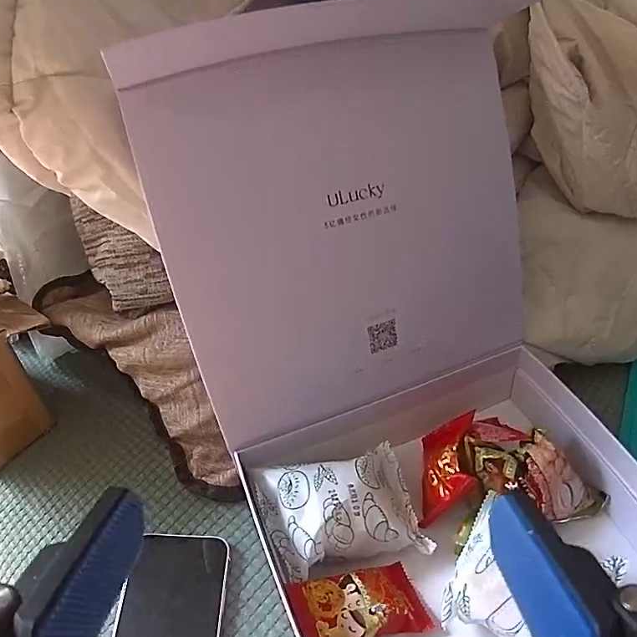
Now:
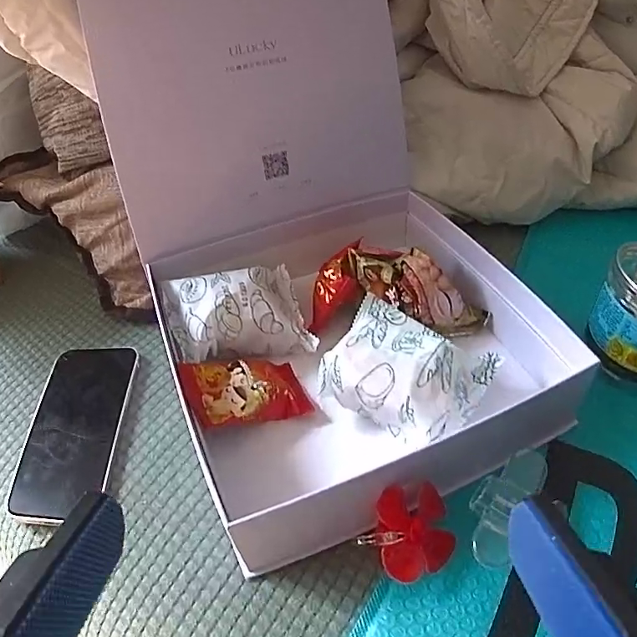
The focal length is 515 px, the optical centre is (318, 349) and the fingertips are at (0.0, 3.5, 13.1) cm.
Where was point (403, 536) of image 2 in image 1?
out of view
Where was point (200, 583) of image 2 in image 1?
out of view
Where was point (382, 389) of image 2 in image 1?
[515, 622]
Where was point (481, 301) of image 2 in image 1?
[598, 481]
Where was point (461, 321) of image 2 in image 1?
[580, 507]
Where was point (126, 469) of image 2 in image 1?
out of view
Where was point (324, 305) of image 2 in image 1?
[439, 499]
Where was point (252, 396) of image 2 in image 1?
[371, 622]
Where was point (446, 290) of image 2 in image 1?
[569, 480]
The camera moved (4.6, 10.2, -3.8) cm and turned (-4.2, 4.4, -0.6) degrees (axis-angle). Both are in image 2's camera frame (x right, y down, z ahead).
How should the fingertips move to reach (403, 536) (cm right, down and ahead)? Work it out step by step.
In image 1: out of view, so can't triangulate
Depth by eye ≈ 23.7 cm
Right of the camera ≈ 4.1 cm
Down from the camera ≈ 9.1 cm
From the fingertips = (right, down, depth) − fingertips = (4.1, 9.1, 23.7) − (0.0, 3.5, 13.1) = (4.1, 5.6, 10.6) cm
Between the fingers? no
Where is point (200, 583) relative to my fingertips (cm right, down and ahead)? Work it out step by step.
In image 1: out of view, so can't triangulate
Depth by eye ≈ 24.7 cm
Right of the camera ≈ -6.3 cm
Down from the camera ≈ 12.4 cm
From the fingertips = (right, down, depth) − fingertips = (-6.3, 12.4, 24.7) − (0.0, 3.5, 13.1) = (-6.3, 8.9, 11.6) cm
Between the fingers? no
